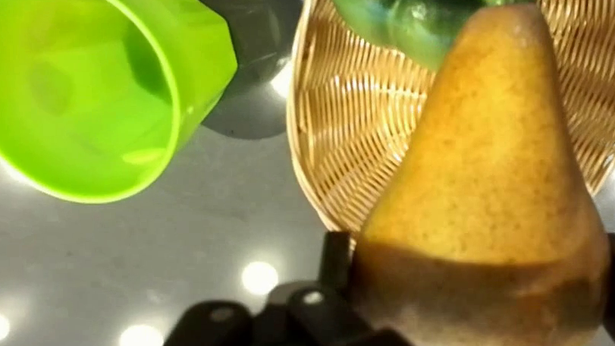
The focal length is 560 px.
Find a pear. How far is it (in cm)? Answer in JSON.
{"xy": [480, 269], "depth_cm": 12.7}
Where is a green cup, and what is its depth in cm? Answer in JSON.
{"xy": [95, 61], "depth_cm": 28.8}
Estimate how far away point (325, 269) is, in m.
0.135
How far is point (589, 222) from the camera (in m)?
0.135
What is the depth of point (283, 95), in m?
0.320
